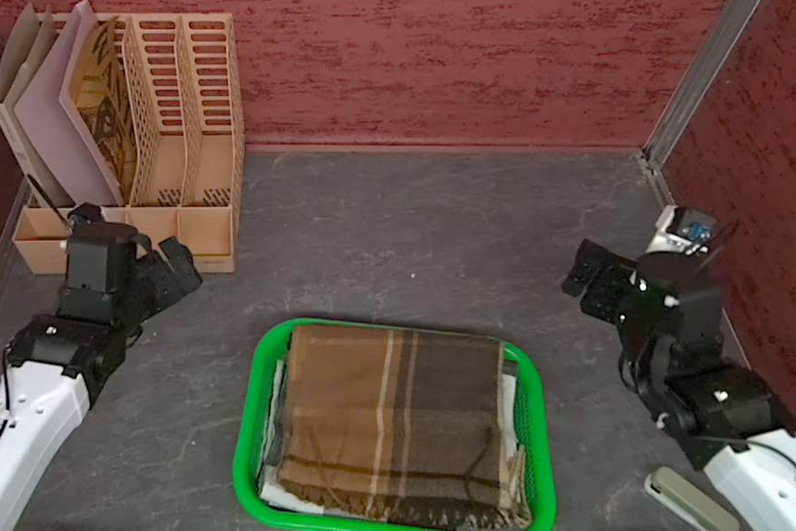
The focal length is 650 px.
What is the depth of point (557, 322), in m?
1.005
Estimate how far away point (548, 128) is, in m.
1.237
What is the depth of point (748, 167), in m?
1.018
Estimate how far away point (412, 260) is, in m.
1.079
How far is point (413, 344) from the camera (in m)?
0.844
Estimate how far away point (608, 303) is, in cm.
68.7
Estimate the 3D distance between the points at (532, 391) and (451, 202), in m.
0.405
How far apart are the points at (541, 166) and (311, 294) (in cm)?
51.7
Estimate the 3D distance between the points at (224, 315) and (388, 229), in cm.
31.5
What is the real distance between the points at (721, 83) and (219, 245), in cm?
88.1
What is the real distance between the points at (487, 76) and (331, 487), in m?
0.737
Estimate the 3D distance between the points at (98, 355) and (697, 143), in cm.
107.5
